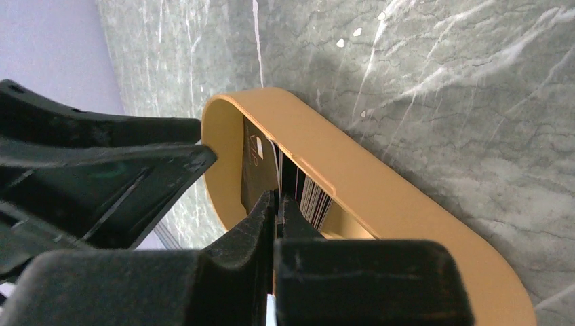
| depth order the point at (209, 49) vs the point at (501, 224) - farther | the point at (209, 49) |
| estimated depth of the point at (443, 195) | 12.3 cm |
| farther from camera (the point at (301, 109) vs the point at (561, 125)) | the point at (301, 109) |
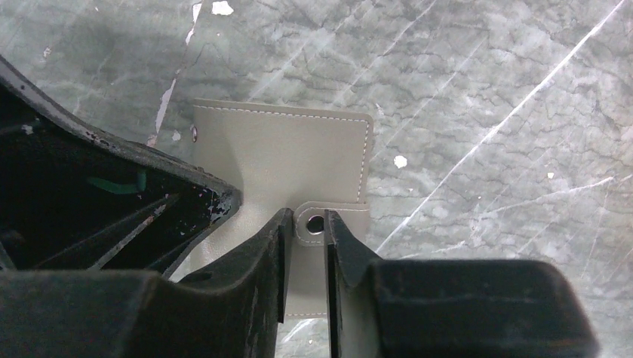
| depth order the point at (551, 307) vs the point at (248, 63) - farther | the point at (248, 63) |
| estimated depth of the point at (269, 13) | 14.6 cm |
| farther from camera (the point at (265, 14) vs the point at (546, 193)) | the point at (546, 193) |
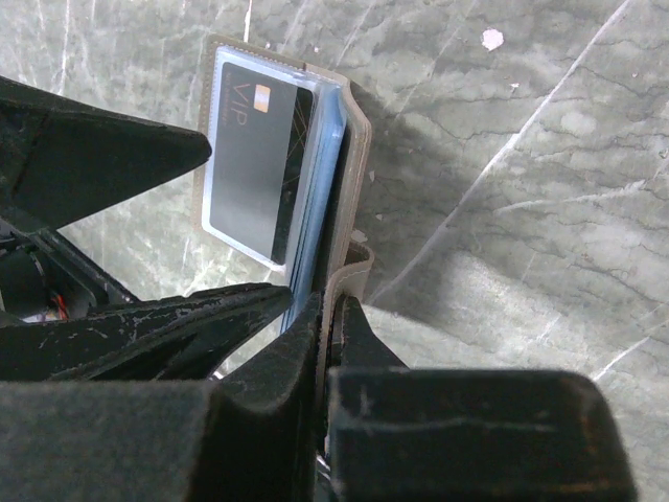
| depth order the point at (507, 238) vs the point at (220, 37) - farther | the point at (220, 37) |
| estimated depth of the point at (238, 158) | 22.2 cm |
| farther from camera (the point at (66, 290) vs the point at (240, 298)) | the point at (66, 290) |
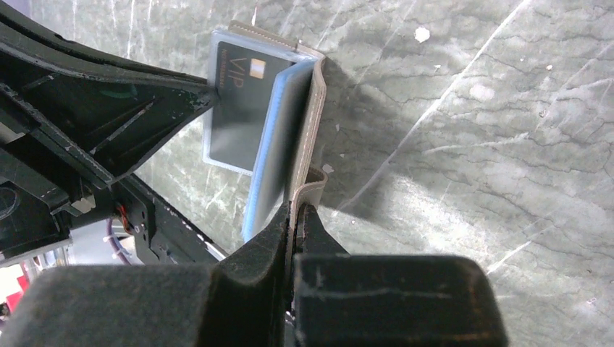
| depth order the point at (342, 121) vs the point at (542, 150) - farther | the point at (342, 121) |
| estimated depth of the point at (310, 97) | 14.0 cm |
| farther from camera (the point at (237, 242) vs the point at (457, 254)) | the point at (237, 242) |
